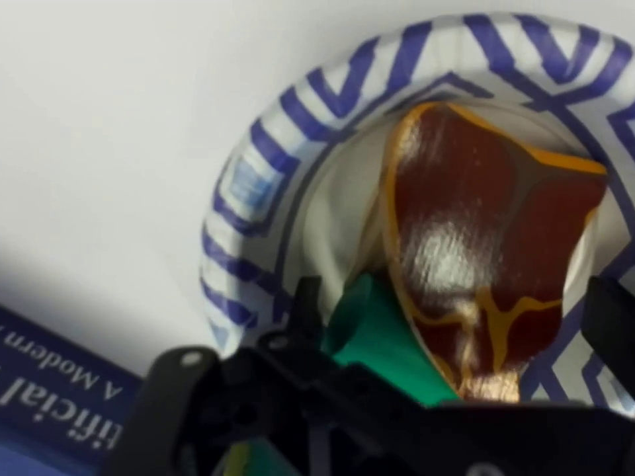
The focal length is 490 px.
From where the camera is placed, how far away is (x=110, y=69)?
14.4 centimetres

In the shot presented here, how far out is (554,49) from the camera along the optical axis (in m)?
0.104

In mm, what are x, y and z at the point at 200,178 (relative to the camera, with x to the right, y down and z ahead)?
(-37, -19, 159)

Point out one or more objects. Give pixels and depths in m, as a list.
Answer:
- paper bowl (263, 172): 0.110 m
- brown toy T-bone steak (482, 224): 0.144 m

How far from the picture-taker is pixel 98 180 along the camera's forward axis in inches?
6.35

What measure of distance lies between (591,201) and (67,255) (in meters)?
0.173

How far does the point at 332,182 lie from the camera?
0.511 ft

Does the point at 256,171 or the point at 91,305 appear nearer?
the point at 256,171

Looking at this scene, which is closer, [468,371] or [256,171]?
[256,171]

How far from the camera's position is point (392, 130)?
0.465 ft

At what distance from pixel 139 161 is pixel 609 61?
0.436 feet

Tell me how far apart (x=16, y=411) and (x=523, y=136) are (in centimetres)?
18.3

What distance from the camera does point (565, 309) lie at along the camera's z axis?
170 mm

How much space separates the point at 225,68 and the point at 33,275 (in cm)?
10.4

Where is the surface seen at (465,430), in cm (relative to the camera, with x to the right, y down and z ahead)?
(2.6, 3.3, 8.2)

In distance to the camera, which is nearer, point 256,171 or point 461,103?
point 256,171

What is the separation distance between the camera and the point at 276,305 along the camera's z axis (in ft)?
0.482

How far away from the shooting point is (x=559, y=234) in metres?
0.144
